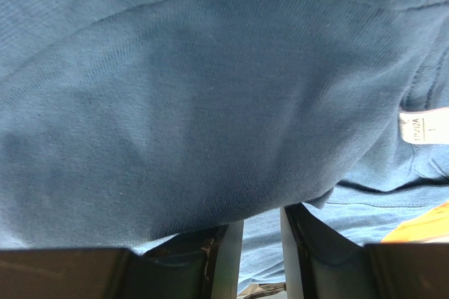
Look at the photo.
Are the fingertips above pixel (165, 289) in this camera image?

Yes

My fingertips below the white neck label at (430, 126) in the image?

Yes

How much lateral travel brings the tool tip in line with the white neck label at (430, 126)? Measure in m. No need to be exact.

Right 0.07 m

